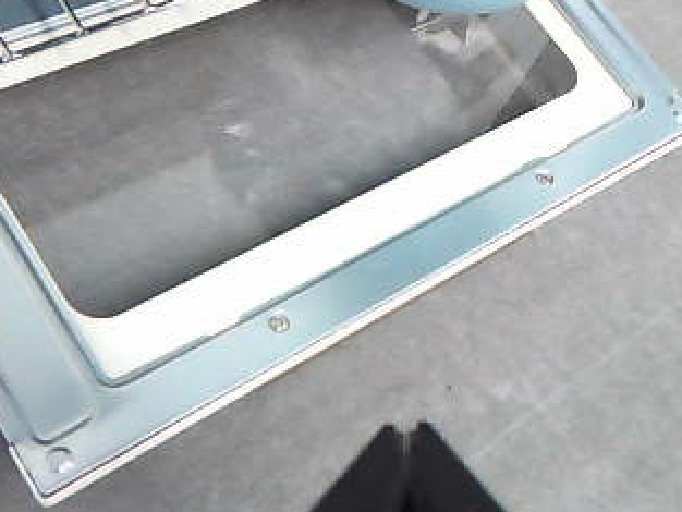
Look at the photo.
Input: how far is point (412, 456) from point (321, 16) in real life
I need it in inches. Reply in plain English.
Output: Taking depth into account, point (321, 16) and point (412, 456) are 13.7 inches apart.
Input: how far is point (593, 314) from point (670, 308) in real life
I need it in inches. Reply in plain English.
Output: Taking depth into account, point (670, 308) and point (593, 314) are 1.5 inches apart.
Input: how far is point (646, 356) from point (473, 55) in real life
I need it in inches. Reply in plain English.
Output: Taking depth into account, point (473, 55) and point (646, 356) are 6.1 inches apart.
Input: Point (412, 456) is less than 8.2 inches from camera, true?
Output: Yep.
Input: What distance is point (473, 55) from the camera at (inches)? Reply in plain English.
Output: The estimated depth of point (473, 55) from the camera is 17.6 inches.
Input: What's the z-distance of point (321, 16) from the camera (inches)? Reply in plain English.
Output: The image puts point (321, 16) at a depth of 17.1 inches.
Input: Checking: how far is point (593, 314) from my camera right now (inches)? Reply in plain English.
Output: Point (593, 314) appears at a camera distance of 15.8 inches.
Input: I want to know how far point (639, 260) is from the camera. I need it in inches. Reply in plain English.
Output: The image puts point (639, 260) at a depth of 16.5 inches.
